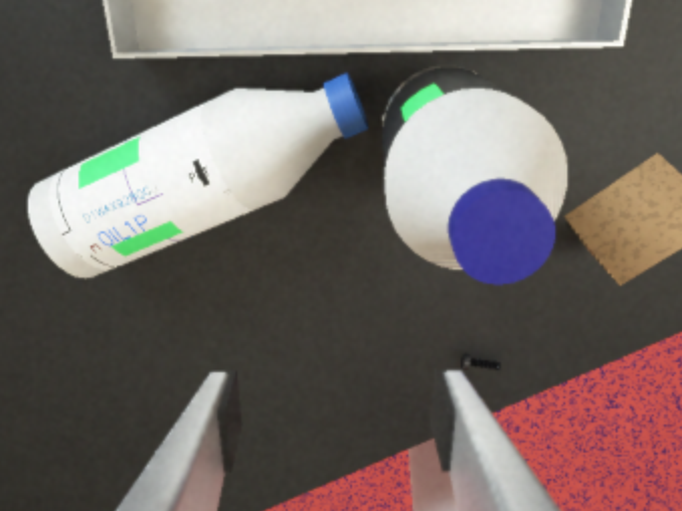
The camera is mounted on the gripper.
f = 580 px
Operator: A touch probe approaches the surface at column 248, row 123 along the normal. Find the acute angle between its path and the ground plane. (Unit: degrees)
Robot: 52 degrees
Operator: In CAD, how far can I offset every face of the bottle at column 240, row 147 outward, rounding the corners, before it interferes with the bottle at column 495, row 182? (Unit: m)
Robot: 0.008m
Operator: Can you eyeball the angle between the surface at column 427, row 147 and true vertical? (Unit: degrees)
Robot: 30 degrees
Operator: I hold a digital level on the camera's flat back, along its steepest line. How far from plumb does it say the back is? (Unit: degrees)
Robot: 68 degrees
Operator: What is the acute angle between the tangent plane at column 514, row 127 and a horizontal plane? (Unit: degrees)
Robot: 60 degrees
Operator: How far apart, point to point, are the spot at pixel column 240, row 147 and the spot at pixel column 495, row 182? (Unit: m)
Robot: 0.153m
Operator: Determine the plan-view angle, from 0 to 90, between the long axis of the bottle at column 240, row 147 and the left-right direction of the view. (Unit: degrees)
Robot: 23 degrees
